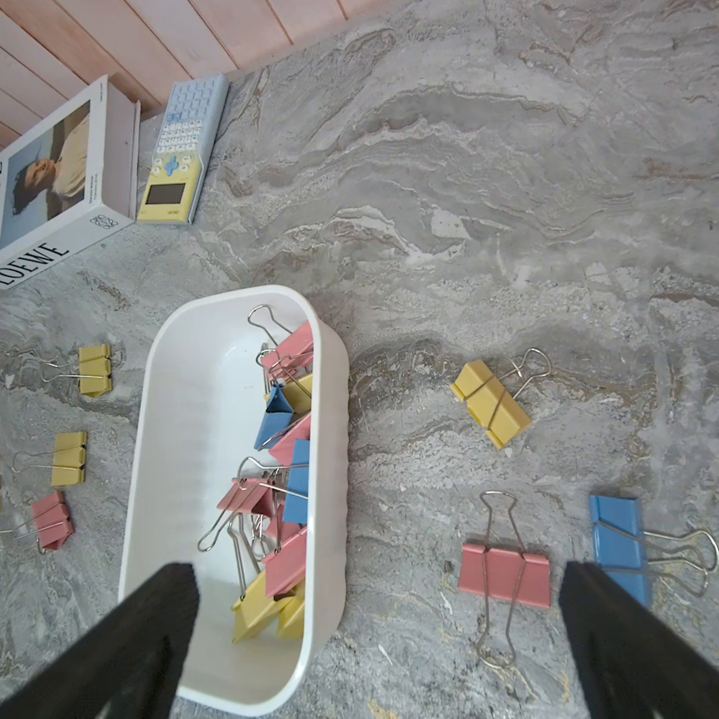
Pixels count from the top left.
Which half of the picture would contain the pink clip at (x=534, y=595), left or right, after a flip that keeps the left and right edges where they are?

right

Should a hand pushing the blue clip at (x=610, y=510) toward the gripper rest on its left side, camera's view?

no

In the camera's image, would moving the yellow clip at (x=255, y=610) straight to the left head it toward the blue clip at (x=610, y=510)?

no

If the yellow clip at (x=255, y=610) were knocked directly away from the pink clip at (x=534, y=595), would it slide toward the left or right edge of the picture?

left

